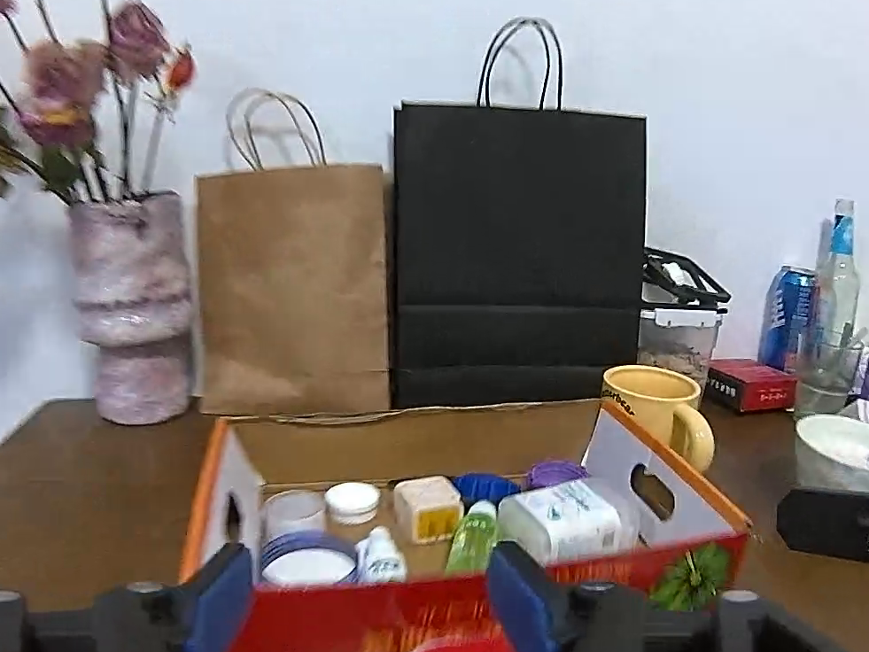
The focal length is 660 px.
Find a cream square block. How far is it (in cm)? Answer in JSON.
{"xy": [427, 508], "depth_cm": 45.8}
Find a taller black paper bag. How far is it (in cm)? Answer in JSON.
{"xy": [518, 254], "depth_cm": 62.3}
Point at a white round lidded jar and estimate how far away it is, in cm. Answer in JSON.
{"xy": [352, 503], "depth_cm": 49.3}
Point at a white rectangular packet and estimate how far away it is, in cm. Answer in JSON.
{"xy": [562, 521], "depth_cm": 41.3}
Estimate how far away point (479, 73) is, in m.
0.659
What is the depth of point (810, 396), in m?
0.644
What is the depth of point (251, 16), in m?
0.633
